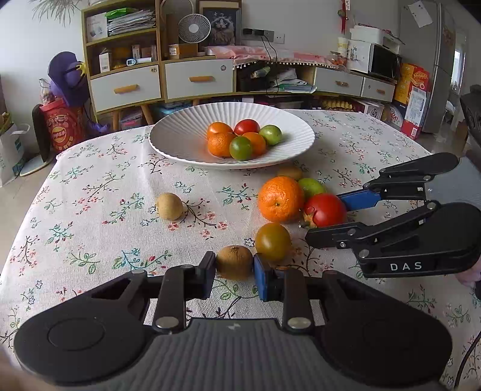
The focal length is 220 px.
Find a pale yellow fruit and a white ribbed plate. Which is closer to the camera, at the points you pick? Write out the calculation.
Pale yellow fruit: at (169, 204), depth ≈ 19.3 cm
White ribbed plate: at (177, 136), depth ≈ 28.6 cm
Compare the depths: 19.3 < 28.6
Closer to the camera: pale yellow fruit
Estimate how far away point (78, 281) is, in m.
0.14
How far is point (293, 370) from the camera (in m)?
0.04
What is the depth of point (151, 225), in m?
0.20
